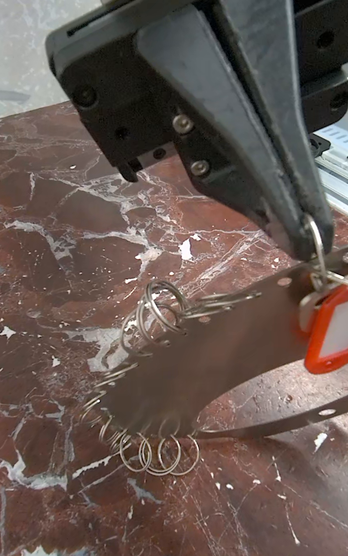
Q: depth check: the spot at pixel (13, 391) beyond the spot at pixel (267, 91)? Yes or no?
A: yes
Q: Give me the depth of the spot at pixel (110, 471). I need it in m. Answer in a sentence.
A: The spot at pixel (110, 471) lies at roughly 0.194 m from the camera.
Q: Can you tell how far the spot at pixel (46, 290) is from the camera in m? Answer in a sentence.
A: From the lens, the spot at pixel (46, 290) is about 0.295 m away.
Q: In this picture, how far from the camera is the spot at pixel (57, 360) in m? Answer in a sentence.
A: In camera coordinates, the spot at pixel (57, 360) has a depth of 0.247 m.
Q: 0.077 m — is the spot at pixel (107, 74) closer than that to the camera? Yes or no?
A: no
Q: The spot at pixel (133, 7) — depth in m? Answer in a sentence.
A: The camera's distance to the spot at pixel (133, 7) comes out to 0.116 m.
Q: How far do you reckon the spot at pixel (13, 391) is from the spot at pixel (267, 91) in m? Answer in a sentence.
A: The estimated distance from the spot at pixel (267, 91) to the spot at pixel (13, 391) is 0.228 m.
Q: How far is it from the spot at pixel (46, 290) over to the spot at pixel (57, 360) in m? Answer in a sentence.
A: The distance of the spot at pixel (46, 290) from the spot at pixel (57, 360) is about 0.073 m.
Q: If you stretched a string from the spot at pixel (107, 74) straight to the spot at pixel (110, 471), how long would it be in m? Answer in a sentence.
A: As the crow flies, the spot at pixel (107, 74) to the spot at pixel (110, 471) is 0.198 m.
